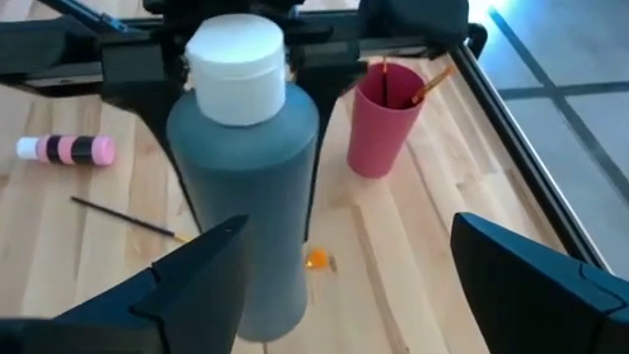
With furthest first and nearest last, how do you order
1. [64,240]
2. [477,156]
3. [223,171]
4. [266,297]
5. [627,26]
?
[627,26]
[477,156]
[64,240]
[266,297]
[223,171]

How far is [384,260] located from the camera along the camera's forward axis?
45.7cm

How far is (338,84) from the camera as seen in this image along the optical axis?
0.163 metres

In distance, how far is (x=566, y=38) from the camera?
229.3 cm

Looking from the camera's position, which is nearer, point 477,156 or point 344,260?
point 344,260

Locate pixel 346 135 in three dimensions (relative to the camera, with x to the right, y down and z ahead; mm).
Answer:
(43, -57, 560)

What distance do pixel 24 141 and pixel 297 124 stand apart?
485 mm

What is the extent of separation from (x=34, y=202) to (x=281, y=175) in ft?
1.501

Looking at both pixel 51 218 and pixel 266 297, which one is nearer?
pixel 266 297

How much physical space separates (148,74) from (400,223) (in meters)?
0.384

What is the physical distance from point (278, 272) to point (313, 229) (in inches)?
12.06

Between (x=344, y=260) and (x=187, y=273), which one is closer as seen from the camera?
(x=187, y=273)

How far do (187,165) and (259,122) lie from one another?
0.084ft

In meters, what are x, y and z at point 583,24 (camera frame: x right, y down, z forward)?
(1.611, -0.911, 2.391)

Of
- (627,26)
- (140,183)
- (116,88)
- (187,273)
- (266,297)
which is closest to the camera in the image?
(187,273)

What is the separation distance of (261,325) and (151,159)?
0.370m

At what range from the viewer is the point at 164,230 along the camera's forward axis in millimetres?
458

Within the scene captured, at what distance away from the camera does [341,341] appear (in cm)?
40.4

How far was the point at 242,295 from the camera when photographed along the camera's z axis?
0.094 metres

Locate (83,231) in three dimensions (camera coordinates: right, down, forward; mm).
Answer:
(-250, 59, 452)

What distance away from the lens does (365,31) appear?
176mm

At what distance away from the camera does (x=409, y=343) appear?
0.407 meters

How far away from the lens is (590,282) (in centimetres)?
7.0
